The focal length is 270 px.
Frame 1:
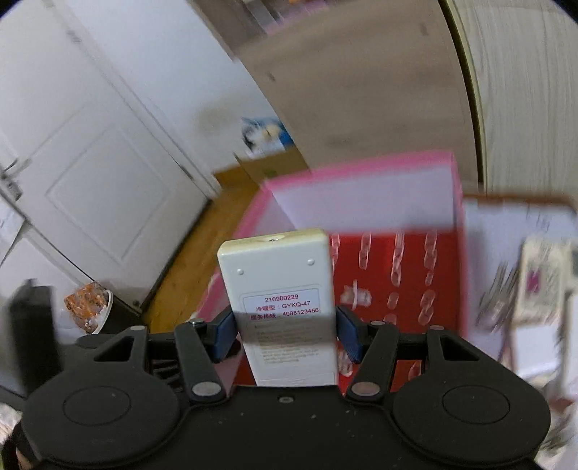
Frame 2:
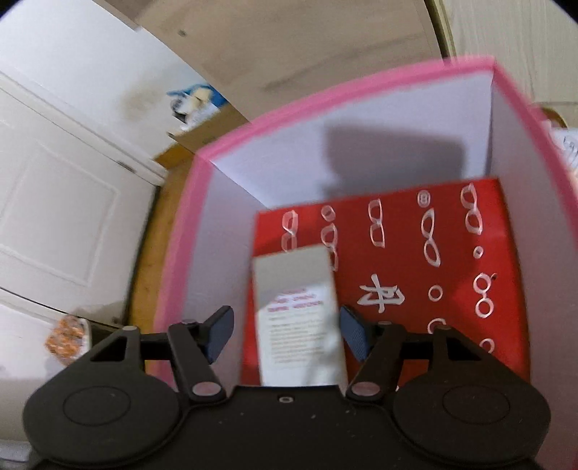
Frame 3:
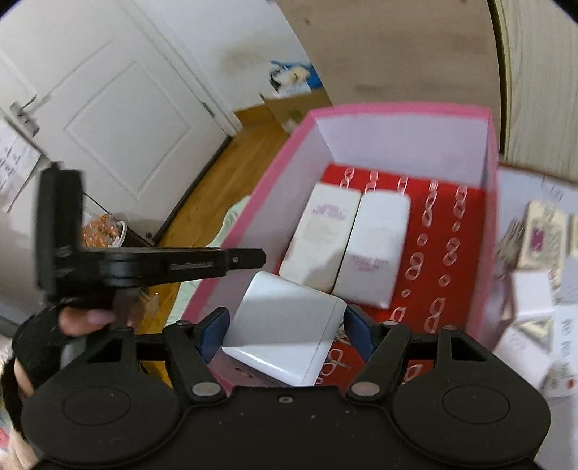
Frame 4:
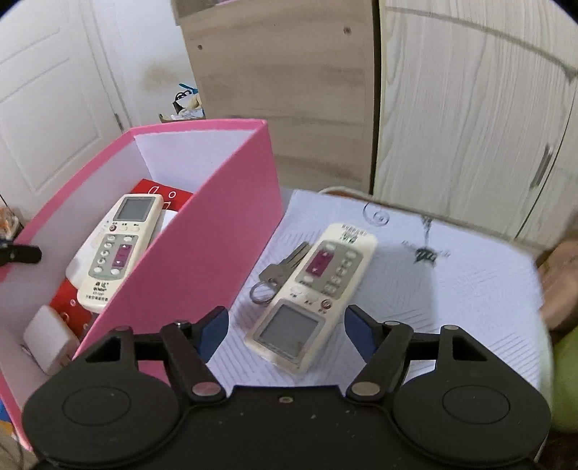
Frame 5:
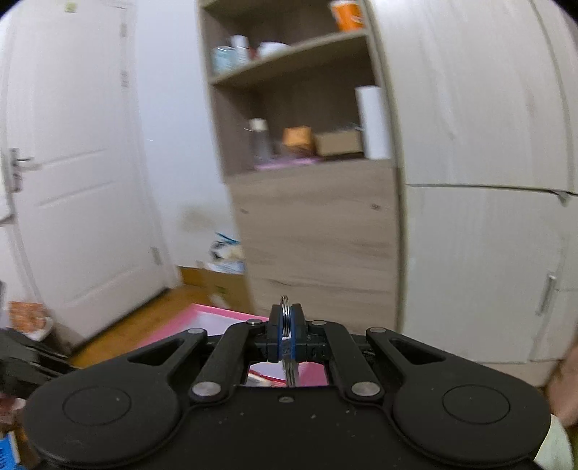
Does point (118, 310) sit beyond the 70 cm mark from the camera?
yes
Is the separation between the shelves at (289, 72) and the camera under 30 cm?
no
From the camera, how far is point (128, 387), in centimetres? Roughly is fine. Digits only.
5
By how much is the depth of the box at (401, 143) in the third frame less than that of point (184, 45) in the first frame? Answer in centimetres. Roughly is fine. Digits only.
58
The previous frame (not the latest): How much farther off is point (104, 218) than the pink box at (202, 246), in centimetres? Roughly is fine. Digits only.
9
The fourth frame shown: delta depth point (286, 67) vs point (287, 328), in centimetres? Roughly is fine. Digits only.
28
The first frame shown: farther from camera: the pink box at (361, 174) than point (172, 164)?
no
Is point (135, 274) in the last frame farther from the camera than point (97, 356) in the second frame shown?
yes
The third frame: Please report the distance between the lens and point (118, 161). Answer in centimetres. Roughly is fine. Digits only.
102
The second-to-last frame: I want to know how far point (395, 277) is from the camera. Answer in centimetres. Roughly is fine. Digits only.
22
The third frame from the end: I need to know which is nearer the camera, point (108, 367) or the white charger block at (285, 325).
point (108, 367)
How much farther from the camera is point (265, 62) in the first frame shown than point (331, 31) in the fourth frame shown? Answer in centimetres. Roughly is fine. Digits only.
12
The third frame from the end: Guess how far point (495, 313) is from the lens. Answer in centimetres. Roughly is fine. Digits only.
18
